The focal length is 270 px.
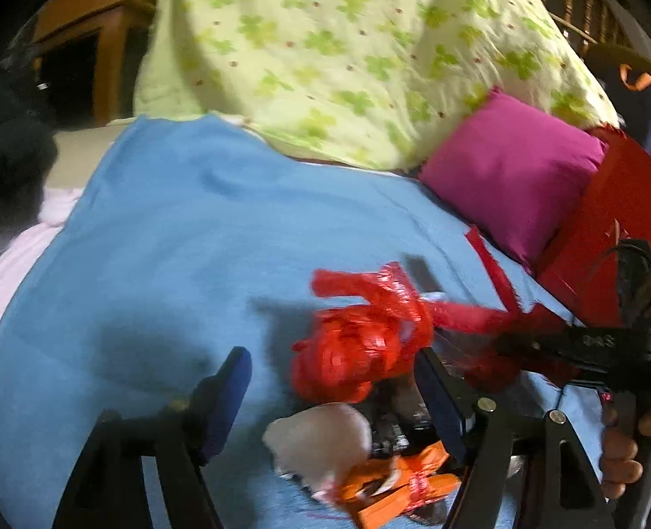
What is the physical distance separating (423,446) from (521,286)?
34.0 centimetres

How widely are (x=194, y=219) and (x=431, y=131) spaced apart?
735mm

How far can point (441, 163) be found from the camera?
1.785 feet

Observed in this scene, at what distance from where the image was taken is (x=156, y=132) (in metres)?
0.36

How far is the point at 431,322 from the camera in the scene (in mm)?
140

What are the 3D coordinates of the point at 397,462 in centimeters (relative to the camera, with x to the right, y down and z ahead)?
(3.6, 9.9, 10.4)

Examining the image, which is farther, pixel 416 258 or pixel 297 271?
pixel 416 258

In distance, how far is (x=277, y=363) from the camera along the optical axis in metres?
0.18

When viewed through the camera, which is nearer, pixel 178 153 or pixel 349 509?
pixel 349 509

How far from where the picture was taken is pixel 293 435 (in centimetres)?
11.6

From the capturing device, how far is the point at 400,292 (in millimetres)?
143

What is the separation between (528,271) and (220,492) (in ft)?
1.72

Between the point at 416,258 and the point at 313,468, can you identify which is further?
the point at 416,258

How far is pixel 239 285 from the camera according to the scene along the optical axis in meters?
0.23

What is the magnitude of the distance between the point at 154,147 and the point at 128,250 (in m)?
0.23

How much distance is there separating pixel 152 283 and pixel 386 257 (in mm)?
251

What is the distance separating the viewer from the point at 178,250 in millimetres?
247

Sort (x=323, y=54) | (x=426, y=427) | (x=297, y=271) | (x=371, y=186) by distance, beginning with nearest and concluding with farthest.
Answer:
1. (x=426, y=427)
2. (x=297, y=271)
3. (x=371, y=186)
4. (x=323, y=54)

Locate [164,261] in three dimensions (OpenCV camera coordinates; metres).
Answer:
(-0.159, -0.005, 0.230)

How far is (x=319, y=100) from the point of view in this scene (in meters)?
0.66

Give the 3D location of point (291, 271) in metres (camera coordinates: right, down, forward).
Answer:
(-0.033, 0.007, 0.259)

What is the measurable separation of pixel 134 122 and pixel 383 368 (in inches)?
22.12

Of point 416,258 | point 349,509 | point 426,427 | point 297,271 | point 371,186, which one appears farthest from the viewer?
point 371,186
